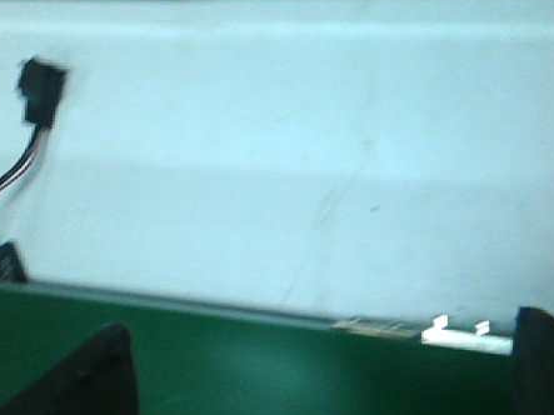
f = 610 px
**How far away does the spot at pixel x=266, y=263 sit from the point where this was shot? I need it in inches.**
That's 12.1 inches.

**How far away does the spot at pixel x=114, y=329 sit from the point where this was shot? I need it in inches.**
That's 4.5 inches.

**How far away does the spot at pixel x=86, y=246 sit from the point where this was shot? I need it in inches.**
That's 13.3 inches.

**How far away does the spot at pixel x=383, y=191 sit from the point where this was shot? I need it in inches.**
That's 11.7 inches.

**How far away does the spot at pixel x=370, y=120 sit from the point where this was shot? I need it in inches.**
That's 12.0 inches.

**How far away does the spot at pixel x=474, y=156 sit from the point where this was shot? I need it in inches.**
That's 11.3 inches.

